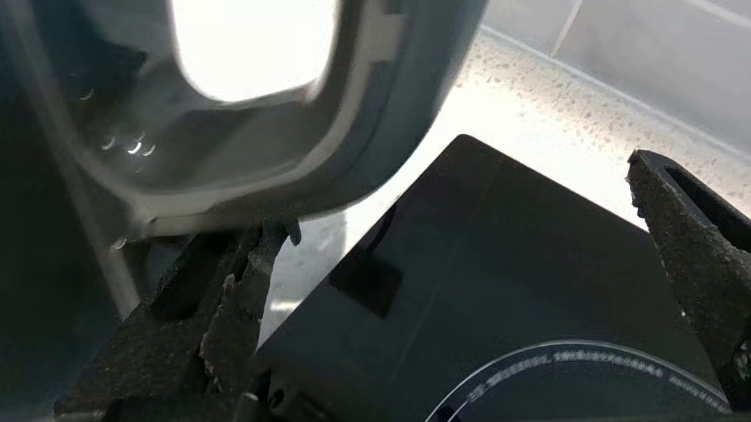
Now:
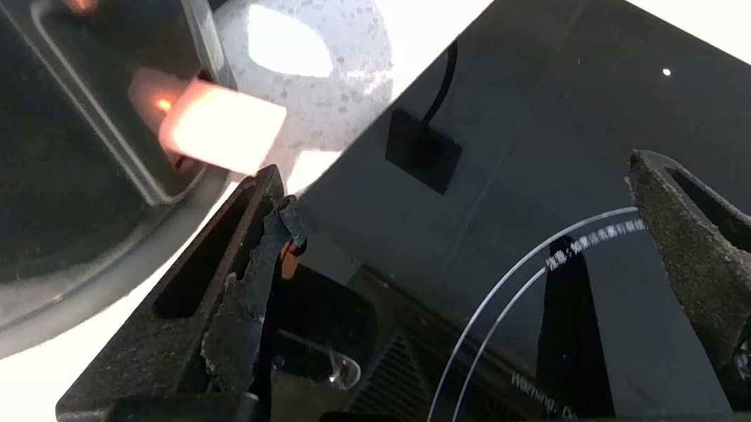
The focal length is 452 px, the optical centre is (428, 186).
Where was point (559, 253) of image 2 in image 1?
[480, 387]
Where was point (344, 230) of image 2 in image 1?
[300, 373]
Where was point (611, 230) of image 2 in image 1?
[521, 365]
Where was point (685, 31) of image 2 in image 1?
[574, 195]
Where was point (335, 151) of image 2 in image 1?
[294, 302]
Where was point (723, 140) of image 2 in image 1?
[605, 285]
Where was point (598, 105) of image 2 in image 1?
[509, 258]
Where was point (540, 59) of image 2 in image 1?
[463, 218]
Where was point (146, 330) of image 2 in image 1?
on the gripper
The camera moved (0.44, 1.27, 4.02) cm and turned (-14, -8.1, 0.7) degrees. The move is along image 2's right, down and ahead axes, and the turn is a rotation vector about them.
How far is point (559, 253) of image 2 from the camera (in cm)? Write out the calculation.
Same point in image 1: (480, 387)
Lens distortion: small
With the camera's turn undone = (480, 387) rotated by (14, 8.1, -0.7) degrees = (542, 268)
Disparity in x = 542 - 559 = -17 px
Pixels from centre = 542 - 428 = 114 px
Depth = (focal length × move right - pixels from centre × move ahead) / disparity = (452 × 0.44 - 114 × 4.02) / (-17) = (198.88 - 458.28) / (-17) = -259.4 / (-17) = 15.3 cm
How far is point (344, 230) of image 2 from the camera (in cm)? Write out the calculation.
Same point in image 1: (300, 373)
Lens distortion: small
With the camera's turn undone = (300, 373) rotated by (14, 8.1, -0.7) degrees = (374, 251)
Disparity in x = 374 - 344 = 30 px
Pixels from centre = 374 - 428 = -54 px
Depth = (focal length × move right - pixels from centre × move ahead) / disparity = (452 × 0.44 - (-54) × 4.02) / 30 = (198.88 - (-217.08)) / 30 = 415.96 / 30 = 13.9 cm
